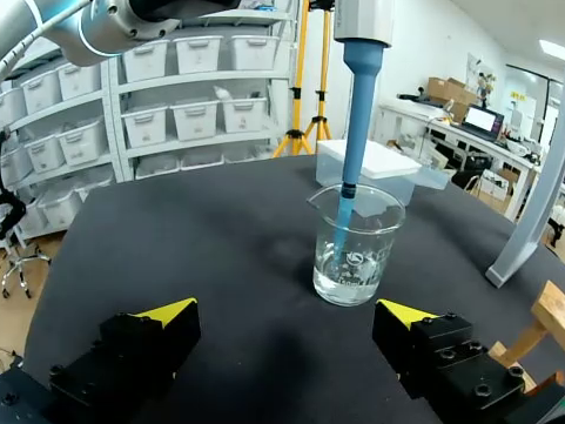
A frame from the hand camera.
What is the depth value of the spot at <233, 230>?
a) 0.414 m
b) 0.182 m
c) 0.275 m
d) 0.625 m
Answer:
c) 0.275 m
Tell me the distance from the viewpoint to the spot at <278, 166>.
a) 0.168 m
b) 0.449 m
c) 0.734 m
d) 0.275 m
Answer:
b) 0.449 m
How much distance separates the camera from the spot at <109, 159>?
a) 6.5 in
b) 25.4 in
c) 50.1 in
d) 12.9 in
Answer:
c) 50.1 in
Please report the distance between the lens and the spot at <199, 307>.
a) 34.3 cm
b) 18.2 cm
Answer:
b) 18.2 cm
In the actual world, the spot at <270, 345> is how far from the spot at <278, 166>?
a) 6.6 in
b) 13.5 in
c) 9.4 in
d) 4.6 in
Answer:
b) 13.5 in
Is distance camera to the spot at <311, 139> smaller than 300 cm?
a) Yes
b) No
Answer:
a) Yes
